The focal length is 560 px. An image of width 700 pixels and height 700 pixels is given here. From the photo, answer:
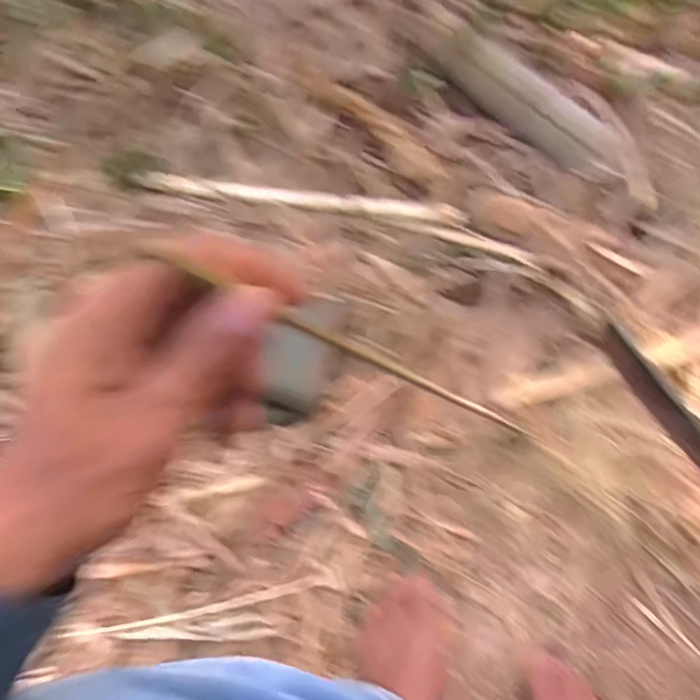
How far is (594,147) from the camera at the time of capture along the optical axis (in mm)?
886

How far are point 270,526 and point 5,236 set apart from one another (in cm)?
59.3

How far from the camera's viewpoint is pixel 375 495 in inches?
26.27

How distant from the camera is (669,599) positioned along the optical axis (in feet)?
2.058

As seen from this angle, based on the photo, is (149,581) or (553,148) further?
(553,148)

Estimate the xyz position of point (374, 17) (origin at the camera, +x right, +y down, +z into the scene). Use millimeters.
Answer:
(44, -607, 1028)

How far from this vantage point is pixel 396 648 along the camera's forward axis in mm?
578

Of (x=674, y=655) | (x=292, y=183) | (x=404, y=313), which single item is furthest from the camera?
(x=292, y=183)

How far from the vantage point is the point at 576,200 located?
899 millimetres

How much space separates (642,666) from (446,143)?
2.547ft

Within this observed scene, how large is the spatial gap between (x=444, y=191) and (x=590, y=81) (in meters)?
0.446

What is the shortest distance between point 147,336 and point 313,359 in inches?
23.27

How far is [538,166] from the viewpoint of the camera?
93.3 centimetres

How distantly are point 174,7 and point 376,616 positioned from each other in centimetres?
112.4

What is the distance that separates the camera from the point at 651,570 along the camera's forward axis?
640 millimetres

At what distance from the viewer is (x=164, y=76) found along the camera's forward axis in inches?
37.99

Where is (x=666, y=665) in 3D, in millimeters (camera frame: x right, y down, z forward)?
(333, 332, 592)

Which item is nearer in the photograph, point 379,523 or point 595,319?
point 379,523

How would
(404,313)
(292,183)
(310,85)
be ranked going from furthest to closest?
(292,183) → (310,85) → (404,313)

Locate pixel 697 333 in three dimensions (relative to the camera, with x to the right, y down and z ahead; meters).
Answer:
(0.460, -0.021, 0.746)

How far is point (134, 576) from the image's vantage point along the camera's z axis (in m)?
0.607

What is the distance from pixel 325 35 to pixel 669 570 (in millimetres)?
997

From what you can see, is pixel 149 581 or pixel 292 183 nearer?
pixel 149 581
